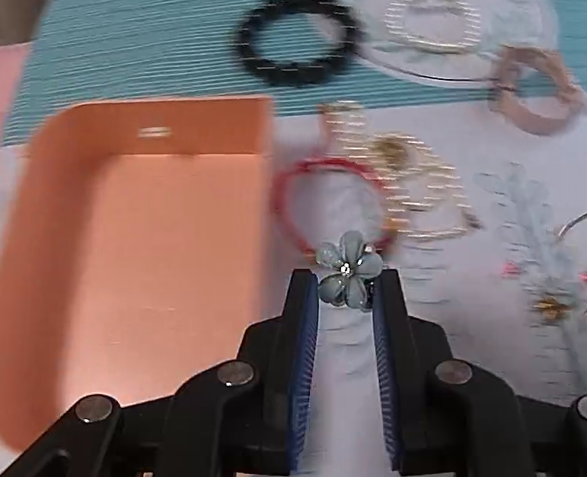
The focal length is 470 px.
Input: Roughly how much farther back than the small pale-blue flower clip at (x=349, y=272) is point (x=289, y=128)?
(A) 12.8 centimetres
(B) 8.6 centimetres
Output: (A)
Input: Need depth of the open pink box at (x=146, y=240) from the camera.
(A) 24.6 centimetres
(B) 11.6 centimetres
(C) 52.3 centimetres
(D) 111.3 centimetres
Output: (A)
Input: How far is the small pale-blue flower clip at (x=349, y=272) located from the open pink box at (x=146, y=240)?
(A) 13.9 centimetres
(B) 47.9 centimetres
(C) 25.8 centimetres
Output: (A)
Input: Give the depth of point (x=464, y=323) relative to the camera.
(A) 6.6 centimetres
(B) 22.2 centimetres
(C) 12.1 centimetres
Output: (B)
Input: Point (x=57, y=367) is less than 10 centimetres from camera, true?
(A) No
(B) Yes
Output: (A)
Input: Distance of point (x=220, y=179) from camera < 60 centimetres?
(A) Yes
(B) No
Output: (A)
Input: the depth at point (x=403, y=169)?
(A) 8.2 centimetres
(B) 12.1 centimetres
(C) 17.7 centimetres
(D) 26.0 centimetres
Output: (D)
